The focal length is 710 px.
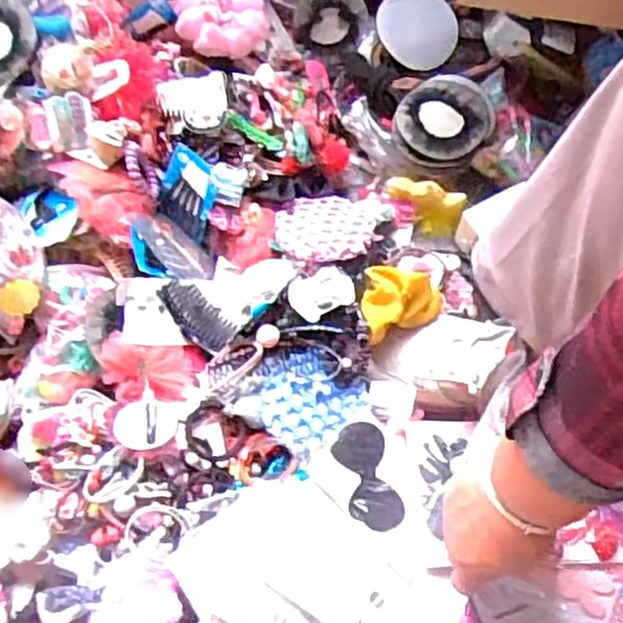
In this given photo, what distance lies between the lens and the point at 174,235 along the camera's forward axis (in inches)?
28.65

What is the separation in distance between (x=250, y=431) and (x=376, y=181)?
0.326 meters

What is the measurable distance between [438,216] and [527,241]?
259 mm

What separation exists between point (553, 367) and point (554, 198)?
0.438ft

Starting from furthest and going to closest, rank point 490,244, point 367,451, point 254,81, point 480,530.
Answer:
1. point 254,81
2. point 367,451
3. point 490,244
4. point 480,530

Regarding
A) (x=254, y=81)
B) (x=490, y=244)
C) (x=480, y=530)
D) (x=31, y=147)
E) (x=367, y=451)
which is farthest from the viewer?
(x=254, y=81)

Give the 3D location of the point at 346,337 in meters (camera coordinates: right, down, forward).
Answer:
(0.032, 0.025, 0.663)

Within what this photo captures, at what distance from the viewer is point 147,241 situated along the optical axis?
0.694m

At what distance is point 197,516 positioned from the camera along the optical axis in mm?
582

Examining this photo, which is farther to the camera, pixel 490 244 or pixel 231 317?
pixel 231 317

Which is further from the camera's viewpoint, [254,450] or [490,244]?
[254,450]

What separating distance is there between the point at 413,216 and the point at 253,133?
7.65 inches

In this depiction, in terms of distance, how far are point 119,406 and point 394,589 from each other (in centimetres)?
28.6

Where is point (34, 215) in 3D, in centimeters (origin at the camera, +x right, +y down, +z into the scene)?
(-26.7, -9.3, 68.6)

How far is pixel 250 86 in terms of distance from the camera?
2.575 feet

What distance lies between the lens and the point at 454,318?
2.261ft

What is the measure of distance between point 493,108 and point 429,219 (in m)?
0.140

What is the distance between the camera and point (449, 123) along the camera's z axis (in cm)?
74.5

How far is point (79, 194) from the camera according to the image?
0.665m

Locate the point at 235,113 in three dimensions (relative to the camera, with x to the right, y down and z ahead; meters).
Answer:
(-0.084, -0.219, 0.784)

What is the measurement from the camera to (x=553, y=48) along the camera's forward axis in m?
0.789

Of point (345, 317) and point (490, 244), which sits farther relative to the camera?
point (345, 317)

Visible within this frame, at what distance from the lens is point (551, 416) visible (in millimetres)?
396
